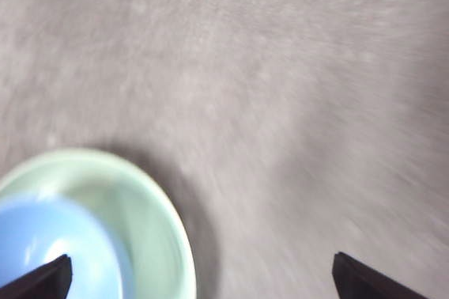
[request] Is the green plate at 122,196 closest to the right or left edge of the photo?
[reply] left
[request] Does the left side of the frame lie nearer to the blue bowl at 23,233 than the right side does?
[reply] yes
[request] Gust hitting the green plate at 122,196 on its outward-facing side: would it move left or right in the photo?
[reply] right
